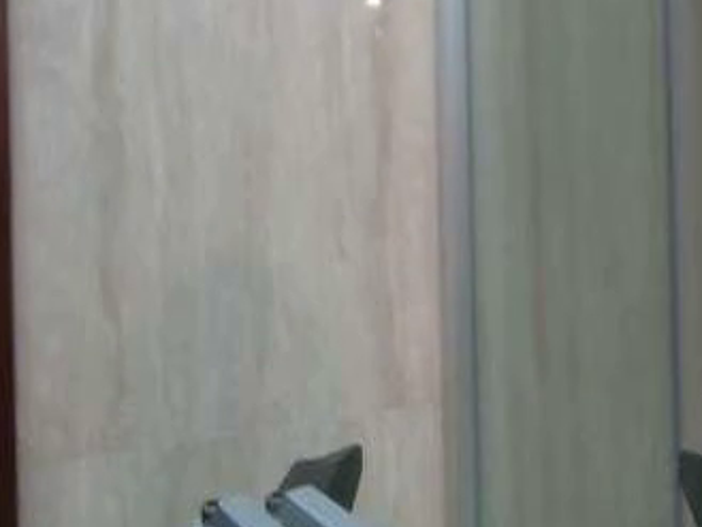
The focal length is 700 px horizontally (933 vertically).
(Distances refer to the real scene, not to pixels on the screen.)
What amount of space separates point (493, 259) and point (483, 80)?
183 millimetres

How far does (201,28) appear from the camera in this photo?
84.4 centimetres

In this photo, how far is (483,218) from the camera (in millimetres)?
909

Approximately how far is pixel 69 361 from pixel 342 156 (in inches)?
13.70

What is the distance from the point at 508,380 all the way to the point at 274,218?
1.065 ft

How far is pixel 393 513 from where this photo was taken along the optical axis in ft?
3.02

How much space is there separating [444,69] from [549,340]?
1.058 ft

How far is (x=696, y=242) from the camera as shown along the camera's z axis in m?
0.59

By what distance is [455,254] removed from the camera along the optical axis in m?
0.92

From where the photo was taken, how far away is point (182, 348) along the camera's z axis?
2.734 feet

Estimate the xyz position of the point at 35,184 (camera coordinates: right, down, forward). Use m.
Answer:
(-0.316, -0.062, 0.786)

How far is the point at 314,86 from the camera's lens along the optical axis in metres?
0.89

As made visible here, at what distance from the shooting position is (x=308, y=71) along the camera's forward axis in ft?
2.91

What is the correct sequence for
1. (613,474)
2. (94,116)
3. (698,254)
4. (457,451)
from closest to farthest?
(698,254) → (613,474) → (94,116) → (457,451)

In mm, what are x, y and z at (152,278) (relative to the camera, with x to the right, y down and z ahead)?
(-212, 11, 823)

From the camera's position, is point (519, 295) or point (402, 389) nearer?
point (519, 295)

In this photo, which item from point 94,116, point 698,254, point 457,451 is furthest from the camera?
point 457,451

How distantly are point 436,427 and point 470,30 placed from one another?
0.41 m

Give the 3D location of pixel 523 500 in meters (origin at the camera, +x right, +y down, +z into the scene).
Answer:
(0.211, 0.216, 0.828)

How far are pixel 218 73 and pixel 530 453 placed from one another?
0.50 m

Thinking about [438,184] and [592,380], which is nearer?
[592,380]

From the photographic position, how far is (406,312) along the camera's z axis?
0.93 meters

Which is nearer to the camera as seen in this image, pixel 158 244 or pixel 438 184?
pixel 158 244
